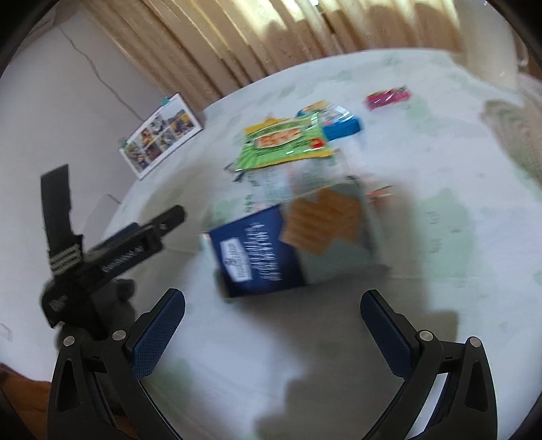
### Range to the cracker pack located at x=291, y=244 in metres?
Roughly 0.120 metres.

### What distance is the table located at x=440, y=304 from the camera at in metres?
Roughly 0.082 metres.

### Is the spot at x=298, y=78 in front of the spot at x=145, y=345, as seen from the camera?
Nope.

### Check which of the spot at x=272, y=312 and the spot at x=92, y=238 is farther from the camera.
The spot at x=92, y=238.

